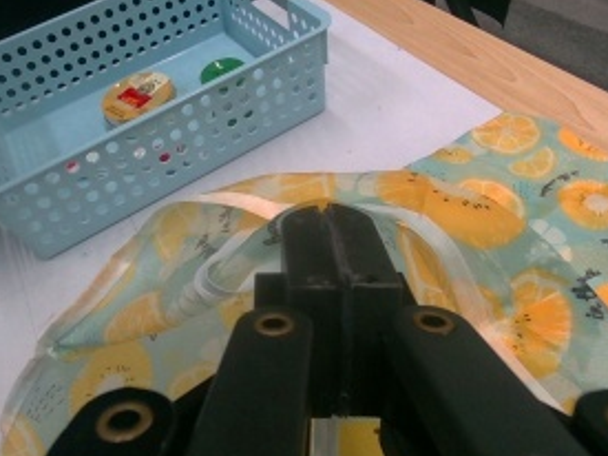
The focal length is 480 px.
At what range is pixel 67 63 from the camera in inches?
18.44

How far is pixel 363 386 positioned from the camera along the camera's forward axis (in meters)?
0.083

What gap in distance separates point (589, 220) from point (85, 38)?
0.464 m

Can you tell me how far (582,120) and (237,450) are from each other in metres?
0.441

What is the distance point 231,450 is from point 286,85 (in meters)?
0.355

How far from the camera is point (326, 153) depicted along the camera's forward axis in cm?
39.5

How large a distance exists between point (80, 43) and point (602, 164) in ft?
1.526

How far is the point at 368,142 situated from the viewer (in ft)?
1.297

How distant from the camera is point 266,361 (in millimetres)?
64

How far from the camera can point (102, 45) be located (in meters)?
0.473

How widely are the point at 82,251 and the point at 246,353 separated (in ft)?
1.117

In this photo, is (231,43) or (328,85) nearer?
(328,85)

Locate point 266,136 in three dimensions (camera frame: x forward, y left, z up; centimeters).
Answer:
(40.5, 3.2, 7.8)

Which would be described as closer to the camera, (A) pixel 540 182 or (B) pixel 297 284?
(B) pixel 297 284

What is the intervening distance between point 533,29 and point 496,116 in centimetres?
139.3

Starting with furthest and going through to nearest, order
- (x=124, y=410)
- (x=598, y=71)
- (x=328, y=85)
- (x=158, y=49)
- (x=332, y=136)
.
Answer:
(x=598, y=71)
(x=158, y=49)
(x=328, y=85)
(x=332, y=136)
(x=124, y=410)

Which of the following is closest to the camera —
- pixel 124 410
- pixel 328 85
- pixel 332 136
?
pixel 124 410

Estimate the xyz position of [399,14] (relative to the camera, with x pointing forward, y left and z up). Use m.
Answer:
(0.543, -0.107, 0.241)

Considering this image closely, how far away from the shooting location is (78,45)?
462 millimetres

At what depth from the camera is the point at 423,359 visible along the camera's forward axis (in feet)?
0.212

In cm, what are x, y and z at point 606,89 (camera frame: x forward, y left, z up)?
(132.9, -81.9, 37.5)

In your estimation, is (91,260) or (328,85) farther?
(328,85)

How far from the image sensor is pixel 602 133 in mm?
393
